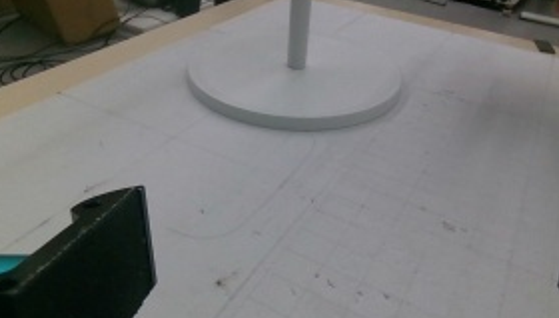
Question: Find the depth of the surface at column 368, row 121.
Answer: ~38cm

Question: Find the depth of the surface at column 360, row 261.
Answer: ~24cm

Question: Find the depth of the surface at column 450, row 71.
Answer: ~49cm

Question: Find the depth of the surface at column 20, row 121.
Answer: ~36cm

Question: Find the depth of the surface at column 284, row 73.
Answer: ~42cm

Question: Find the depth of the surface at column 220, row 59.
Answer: ~44cm

